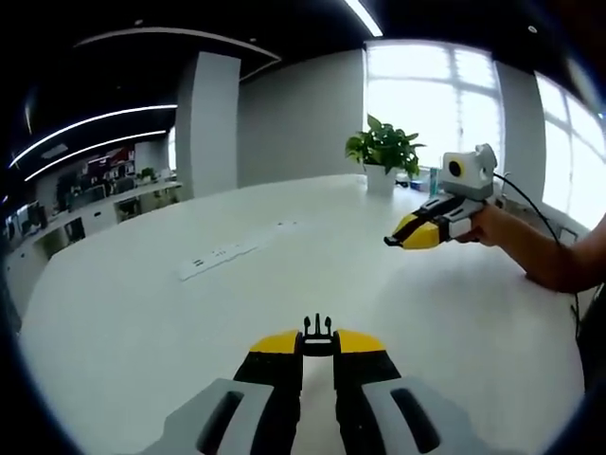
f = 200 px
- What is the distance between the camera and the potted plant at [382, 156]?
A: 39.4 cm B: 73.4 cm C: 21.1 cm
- B
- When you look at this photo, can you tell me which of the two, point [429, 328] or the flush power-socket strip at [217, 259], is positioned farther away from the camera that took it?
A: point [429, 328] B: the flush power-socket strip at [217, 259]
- B
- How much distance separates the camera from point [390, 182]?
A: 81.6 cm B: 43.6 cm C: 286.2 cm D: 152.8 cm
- A
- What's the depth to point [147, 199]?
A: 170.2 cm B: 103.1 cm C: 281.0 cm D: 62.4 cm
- C
